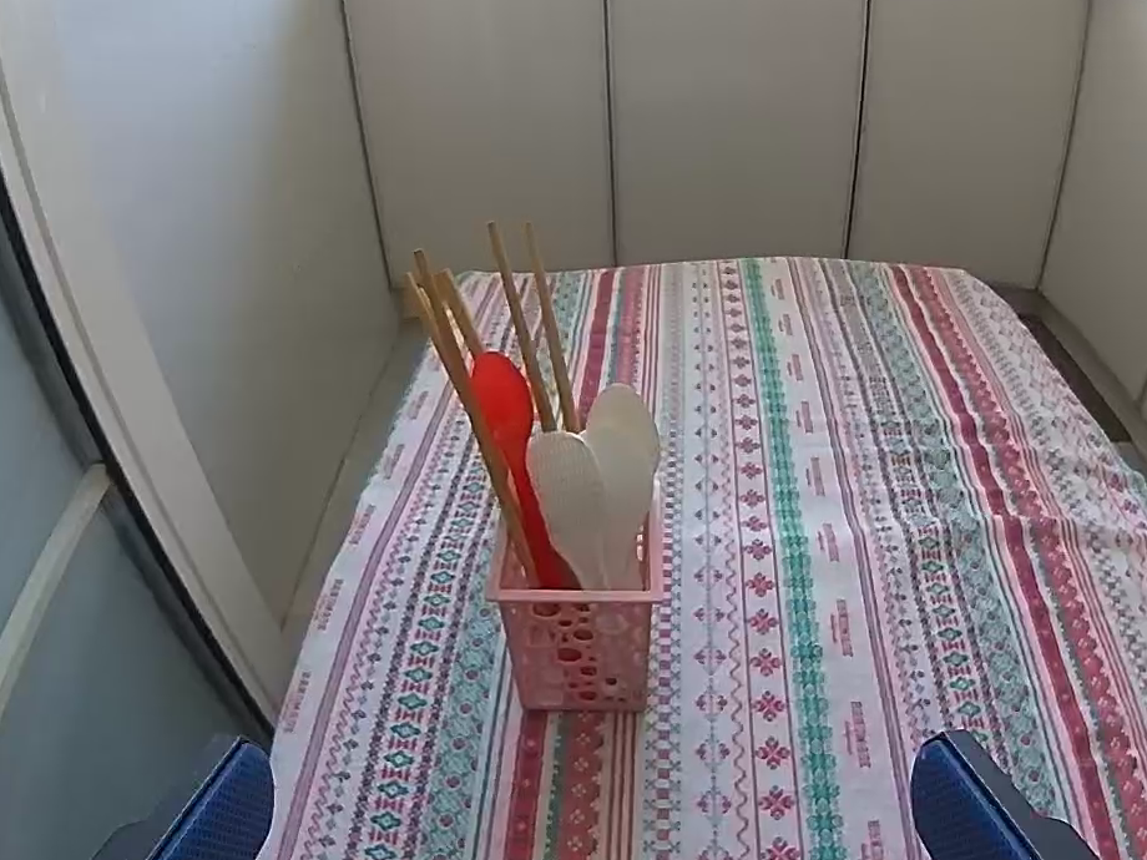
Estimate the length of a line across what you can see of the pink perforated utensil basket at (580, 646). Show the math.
Physical size ≈ 7.5 cm
Opposite edges: (499, 610), (663, 599)
Size in the image = sqrt((663 - 499)^2 + (610 - 599)^2) = 164 px
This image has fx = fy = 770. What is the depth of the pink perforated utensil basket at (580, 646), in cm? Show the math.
Depth = focal length * physical size / size in the image = 770 * 7.5 / 164 = 35.2 cm
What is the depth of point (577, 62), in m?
1.030
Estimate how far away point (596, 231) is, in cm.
123.3
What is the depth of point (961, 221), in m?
1.179
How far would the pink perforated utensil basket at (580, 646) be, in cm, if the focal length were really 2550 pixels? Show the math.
Depth = focal length * physical size / size in the image = 2550 * 7.5 / 164 = 116.6 cm
